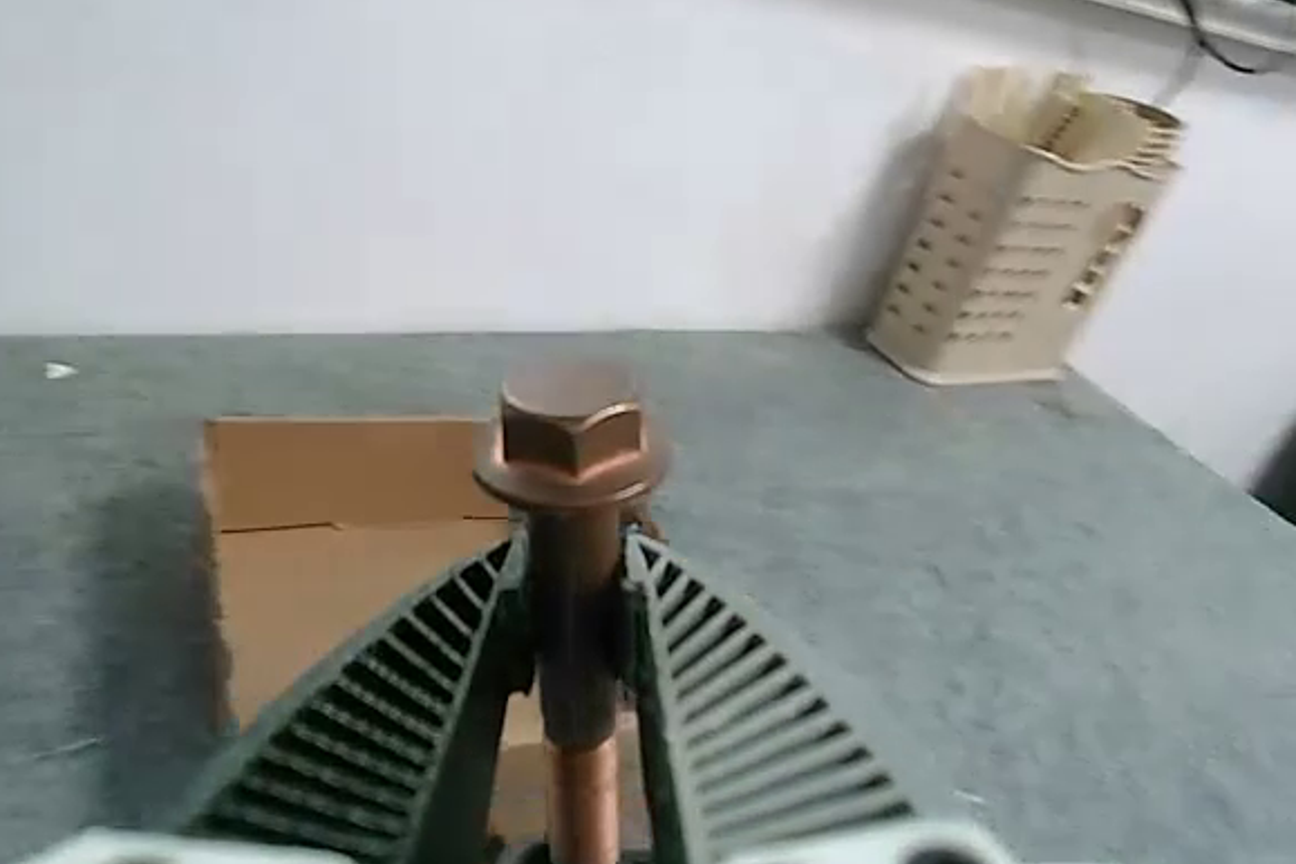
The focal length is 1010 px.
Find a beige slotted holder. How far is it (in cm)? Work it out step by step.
Location: (1017, 222)
Endpoints: (966, 384), (1084, 80)
Size in pixels = sqrt((1084 - 966)^2 + (384 - 80)^2) = 326 px
True size: about 21.9 cm
Distance = focal length * true size / size in pixels = 1010 * 21.9 / 326 = 67.8 cm
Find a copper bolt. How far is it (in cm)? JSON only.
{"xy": [574, 448], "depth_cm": 10.8}
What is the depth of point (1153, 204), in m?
0.696
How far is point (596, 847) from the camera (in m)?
0.140
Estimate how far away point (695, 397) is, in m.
0.580
